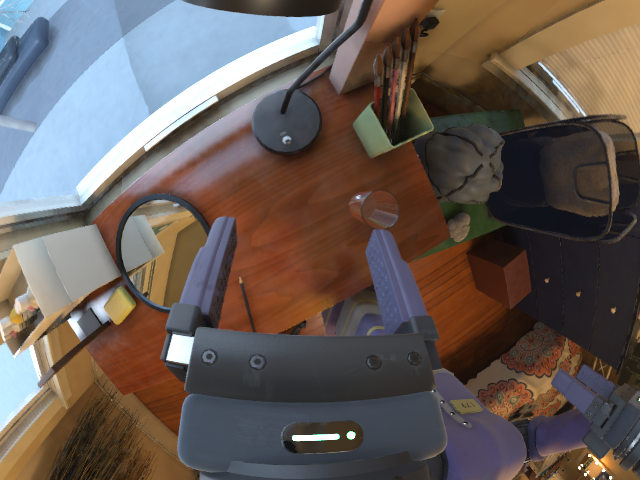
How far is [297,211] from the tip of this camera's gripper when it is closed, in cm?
42.8

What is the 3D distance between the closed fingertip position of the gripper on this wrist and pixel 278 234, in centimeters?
43.6

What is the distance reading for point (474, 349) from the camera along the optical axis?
160.8cm

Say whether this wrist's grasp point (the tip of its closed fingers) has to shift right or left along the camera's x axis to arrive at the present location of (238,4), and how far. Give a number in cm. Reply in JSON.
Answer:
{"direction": "left", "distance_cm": 3.1}

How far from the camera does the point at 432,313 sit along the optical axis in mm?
1496

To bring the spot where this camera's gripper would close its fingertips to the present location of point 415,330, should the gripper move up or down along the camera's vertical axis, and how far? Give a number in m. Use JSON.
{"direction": "down", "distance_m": 0.035}

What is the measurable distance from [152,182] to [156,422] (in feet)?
7.141

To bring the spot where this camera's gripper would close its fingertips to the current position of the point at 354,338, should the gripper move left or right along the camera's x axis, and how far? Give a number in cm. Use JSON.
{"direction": "right", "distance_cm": 1.8}

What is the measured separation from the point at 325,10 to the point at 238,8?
0.049 m

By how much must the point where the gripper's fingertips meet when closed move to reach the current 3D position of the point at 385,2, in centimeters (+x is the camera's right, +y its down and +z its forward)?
(8.1, -26.4, 6.2)

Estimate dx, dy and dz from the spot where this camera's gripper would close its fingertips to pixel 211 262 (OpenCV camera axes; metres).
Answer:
(-0.035, 0.011, -0.036)

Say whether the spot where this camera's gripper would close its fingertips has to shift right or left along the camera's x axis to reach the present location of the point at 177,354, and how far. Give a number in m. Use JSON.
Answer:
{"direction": "left", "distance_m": 0.035}

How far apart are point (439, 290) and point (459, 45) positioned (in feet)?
4.423

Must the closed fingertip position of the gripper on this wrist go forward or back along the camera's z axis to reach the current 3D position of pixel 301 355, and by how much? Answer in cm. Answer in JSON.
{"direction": "back", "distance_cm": 6.7}

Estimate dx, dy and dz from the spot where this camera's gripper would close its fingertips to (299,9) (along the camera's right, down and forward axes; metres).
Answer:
(-0.002, -0.114, -0.038)

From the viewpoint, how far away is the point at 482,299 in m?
1.523

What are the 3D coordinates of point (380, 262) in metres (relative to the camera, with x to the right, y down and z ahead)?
(0.028, 0.010, 0.117)

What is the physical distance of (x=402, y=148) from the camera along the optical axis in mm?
545

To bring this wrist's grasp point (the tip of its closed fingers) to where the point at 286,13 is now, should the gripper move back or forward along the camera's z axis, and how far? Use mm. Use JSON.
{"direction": "back", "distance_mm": 39}

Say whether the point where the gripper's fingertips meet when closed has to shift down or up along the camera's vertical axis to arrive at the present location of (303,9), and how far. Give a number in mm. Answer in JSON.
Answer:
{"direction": "up", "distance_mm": 115}
